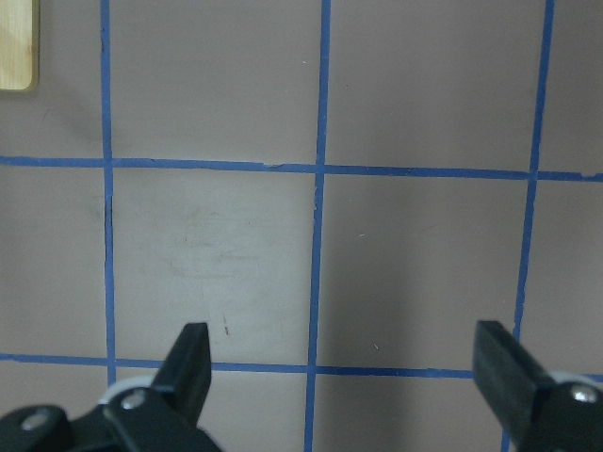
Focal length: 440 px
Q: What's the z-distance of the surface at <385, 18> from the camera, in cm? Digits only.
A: 47.3
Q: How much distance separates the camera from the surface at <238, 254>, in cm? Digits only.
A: 50.9
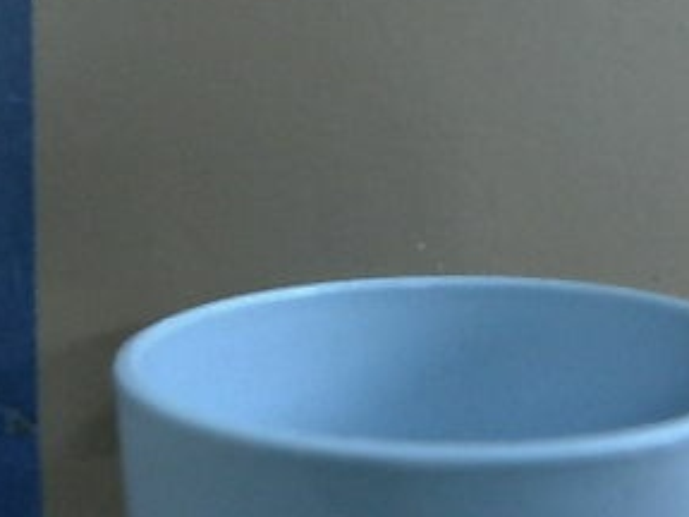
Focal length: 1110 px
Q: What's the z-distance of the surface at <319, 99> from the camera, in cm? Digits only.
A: 17.1
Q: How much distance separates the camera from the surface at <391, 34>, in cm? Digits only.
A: 17.3
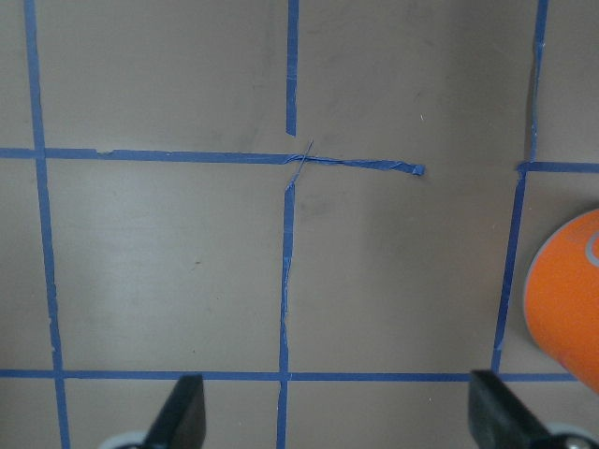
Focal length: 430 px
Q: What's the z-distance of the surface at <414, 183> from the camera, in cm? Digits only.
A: 43.9
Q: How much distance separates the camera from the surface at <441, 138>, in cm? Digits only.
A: 43.1
